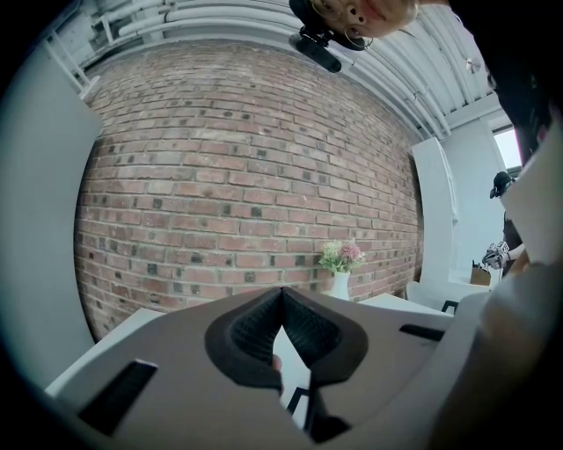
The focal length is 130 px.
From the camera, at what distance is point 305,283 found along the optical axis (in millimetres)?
528

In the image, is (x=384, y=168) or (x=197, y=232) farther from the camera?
(x=384, y=168)

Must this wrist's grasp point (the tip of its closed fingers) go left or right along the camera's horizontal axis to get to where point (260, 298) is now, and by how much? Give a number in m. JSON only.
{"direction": "left", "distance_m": 0.022}

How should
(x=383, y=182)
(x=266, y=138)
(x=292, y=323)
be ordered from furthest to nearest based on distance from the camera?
(x=383, y=182)
(x=266, y=138)
(x=292, y=323)

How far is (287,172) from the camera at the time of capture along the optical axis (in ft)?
1.755

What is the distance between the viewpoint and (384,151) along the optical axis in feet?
2.612

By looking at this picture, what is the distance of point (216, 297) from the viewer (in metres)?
0.423

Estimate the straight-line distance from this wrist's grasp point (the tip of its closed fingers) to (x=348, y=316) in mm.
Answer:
63

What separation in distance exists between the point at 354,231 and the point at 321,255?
0.766ft

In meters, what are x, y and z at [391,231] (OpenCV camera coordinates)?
(0.722, 0.059, 0.737)

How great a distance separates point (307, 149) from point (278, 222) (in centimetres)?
37.5

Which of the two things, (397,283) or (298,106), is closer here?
(298,106)

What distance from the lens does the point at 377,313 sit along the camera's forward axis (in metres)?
0.051

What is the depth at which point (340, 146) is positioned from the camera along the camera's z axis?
64.6cm

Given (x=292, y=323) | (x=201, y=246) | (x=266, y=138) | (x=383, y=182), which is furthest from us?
(x=383, y=182)

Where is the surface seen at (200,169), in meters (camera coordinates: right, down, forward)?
(-0.307, -0.202, 0.434)

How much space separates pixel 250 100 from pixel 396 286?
148.2 cm

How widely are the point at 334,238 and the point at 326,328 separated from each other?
1.899 ft

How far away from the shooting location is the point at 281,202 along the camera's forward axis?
0.518 metres

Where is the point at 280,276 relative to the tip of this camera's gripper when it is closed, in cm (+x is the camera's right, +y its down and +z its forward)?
(-1.5, 15.7, 38.8)

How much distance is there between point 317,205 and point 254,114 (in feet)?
1.678

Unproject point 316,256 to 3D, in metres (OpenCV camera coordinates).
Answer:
(0.146, 0.144, 0.551)

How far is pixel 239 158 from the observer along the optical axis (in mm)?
481

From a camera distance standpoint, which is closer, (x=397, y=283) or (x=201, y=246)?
(x=201, y=246)

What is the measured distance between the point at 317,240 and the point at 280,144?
1.477 feet

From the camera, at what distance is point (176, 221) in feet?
1.316

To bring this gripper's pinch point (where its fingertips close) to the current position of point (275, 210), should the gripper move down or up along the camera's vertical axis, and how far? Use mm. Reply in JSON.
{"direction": "up", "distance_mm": 101}
